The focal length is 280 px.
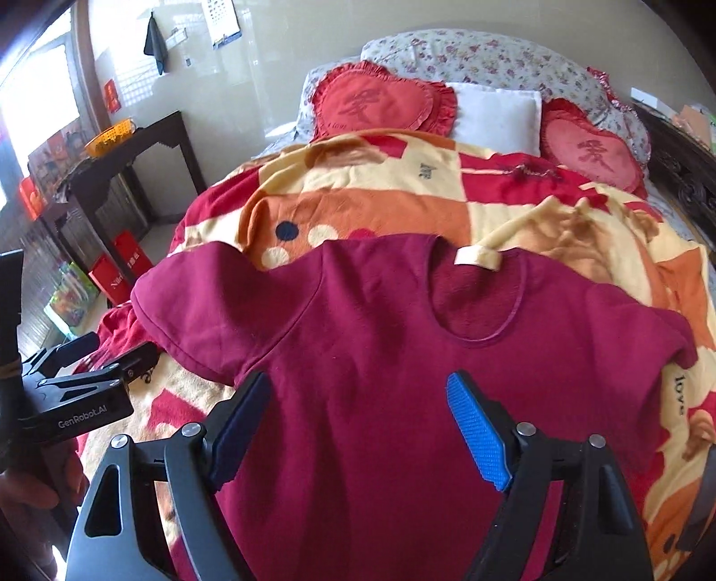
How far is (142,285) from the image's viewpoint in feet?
1.01

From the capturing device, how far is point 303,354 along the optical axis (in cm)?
23.2

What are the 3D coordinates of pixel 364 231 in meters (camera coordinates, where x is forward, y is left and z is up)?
(0.301, -0.006, 0.077)

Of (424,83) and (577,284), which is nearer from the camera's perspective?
(577,284)

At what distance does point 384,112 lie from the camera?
1.986 ft

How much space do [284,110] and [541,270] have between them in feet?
4.51

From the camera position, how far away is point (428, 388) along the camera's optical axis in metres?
0.21

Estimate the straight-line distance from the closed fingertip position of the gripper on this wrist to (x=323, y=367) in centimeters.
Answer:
10.2

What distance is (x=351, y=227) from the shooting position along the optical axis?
308 millimetres

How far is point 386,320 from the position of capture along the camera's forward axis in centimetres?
24.7

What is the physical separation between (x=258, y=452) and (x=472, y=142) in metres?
0.75

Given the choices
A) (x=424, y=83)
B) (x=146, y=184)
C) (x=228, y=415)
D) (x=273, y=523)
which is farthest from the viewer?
(x=146, y=184)

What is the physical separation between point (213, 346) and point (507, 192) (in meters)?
0.40

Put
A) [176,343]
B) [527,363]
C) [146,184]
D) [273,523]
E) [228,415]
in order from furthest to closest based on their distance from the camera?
[146,184] > [176,343] > [527,363] > [273,523] > [228,415]

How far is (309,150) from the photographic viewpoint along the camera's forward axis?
0.40m

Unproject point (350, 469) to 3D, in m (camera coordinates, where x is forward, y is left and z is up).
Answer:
(0.176, 0.006, -0.125)

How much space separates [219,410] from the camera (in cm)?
7.7

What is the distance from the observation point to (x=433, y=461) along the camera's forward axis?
0.17 meters

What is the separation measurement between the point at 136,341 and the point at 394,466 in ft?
1.01

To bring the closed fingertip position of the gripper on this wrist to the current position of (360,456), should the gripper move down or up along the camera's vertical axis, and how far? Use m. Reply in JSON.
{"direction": "down", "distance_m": 0.079}

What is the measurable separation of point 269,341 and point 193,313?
4.00 inches

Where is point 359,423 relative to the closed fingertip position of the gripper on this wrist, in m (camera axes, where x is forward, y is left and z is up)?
(0.068, 0.001, -0.058)

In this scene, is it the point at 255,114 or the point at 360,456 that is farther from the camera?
the point at 255,114

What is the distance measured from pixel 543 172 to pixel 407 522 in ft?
1.69

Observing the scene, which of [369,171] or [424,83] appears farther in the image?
[424,83]

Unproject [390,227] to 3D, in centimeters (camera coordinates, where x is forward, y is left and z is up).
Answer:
(29.3, -3.5, 7.9)

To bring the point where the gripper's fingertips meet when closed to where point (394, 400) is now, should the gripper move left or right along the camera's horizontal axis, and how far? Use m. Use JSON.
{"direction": "right", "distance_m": 0.027}
